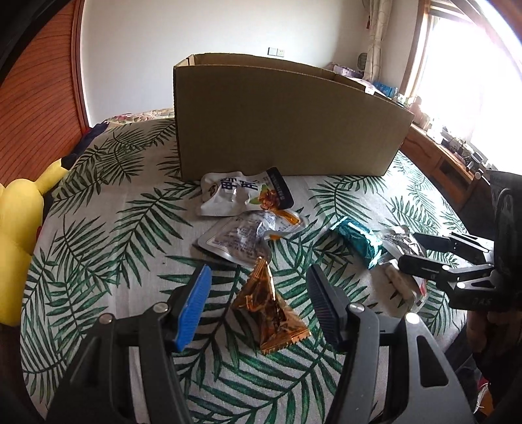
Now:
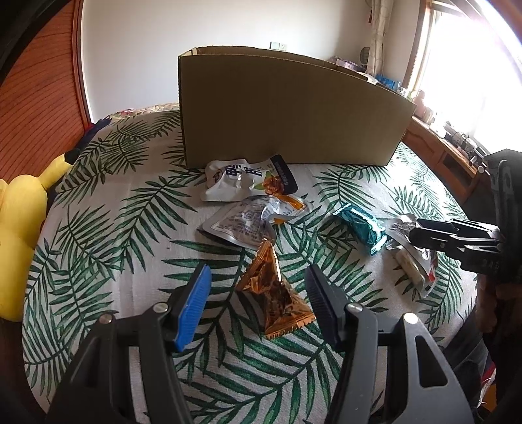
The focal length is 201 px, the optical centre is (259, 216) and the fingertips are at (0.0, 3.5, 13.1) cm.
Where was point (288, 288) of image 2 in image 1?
[282, 306]
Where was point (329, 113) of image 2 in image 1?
[326, 125]
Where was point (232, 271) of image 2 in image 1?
[228, 287]
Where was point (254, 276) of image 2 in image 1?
[249, 294]
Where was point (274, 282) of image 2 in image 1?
[269, 300]
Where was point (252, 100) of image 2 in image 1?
[248, 113]
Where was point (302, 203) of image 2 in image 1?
[298, 217]
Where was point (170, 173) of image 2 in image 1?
[165, 185]
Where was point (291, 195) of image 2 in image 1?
[287, 210]
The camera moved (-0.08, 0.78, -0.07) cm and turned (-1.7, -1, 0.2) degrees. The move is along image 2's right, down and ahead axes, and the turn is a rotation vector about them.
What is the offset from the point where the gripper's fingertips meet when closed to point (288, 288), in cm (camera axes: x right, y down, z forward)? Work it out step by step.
Match in image 1: (282, 306)
Lens distortion: too large to triangulate
Estimated depth ≈ 11.5 cm
Right of the camera ≈ 1.7 cm
Down from the camera ≈ 4.3 cm
Offset = (right, down, depth) − fingertips = (1.7, 4.3, 11.5) − (0.0, 3.5, 13.1) = (1.7, 0.8, -1.6) cm
Between the fingers? yes
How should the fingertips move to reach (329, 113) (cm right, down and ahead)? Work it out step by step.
Match in image 1: (326, 125)
Lens distortion: too large to triangulate
Estimated depth ≈ 18.4 cm
Right of the camera ≈ 7.4 cm
Down from the camera ≈ -11.0 cm
Offset = (right, down, depth) − fingertips = (7.4, -11.0, 18.4) − (0.0, 3.5, 13.1) = (7.4, -14.5, 5.3) cm
Between the fingers? no
